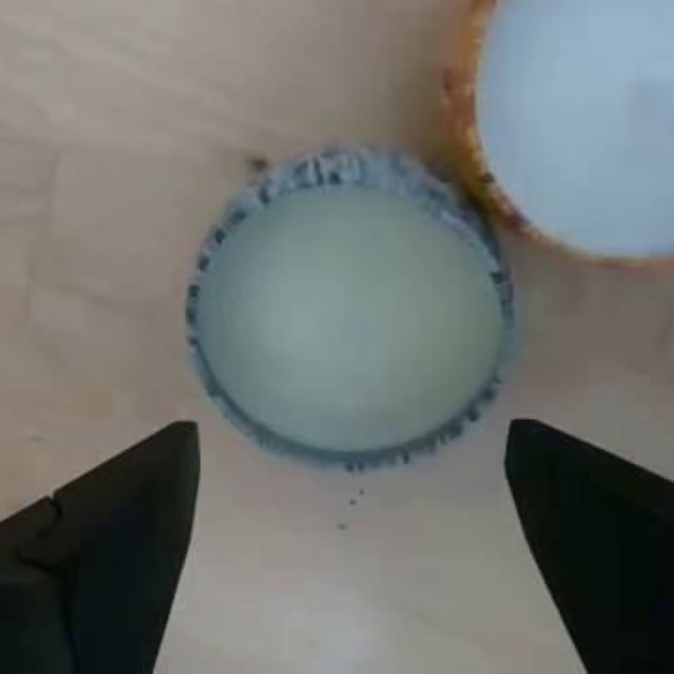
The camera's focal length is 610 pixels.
Question: If the frame were rotated by two half-turns, where would the orange-rimmed cup @ 665,115 sit relative to the blue-patterned candle cup @ 351,307, right or left?
Answer: right

Question: If every pixel's x is replaced by image width minus x, does the blue-patterned candle cup @ 351,307 then sit to the right or left of the orange-rimmed cup @ 665,115?
Answer: right

